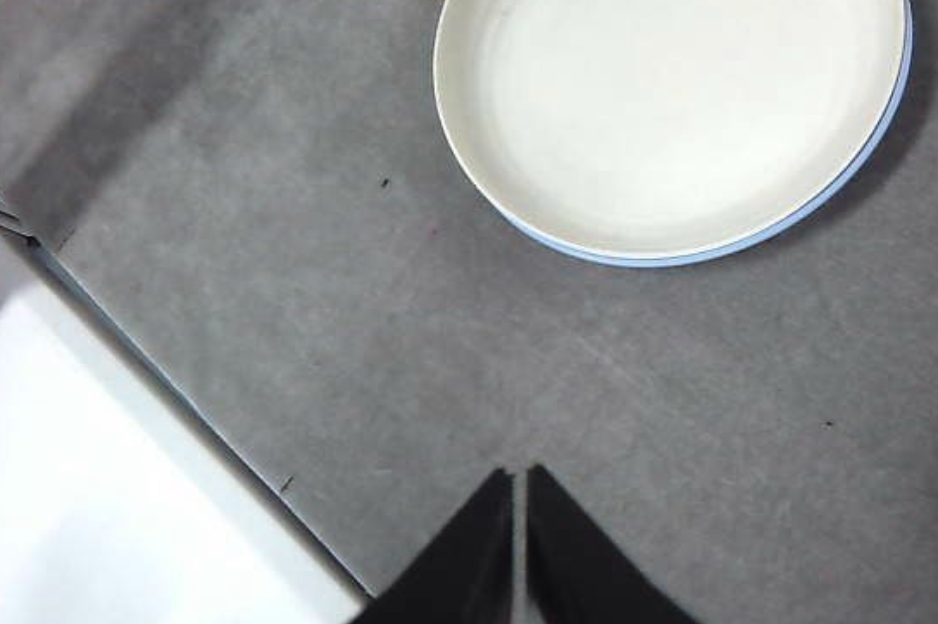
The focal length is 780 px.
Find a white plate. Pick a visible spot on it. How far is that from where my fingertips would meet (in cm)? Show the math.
Where the fingertips would meet: pixel (521, 492), depth: about 12.3 cm
White plate: pixel (673, 68), depth: about 36.4 cm
Forward = object depth - fingertip depth = 36.4 - 12.3 = 24.1 cm
Right of the fingertips: about 7.3 cm
Down from the fingertips: about -14.1 cm
Straight-line distance = sqrt(forward^2 + right^2 + down^2) = sqrt(24.1^2 + 7.3^2 + (-14.1)^2) = 28.9 cm
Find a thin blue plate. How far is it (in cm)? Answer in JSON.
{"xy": [776, 228], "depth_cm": 31.0}
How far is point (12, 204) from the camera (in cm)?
48.7
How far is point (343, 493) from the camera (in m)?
0.361
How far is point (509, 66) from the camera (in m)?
0.391
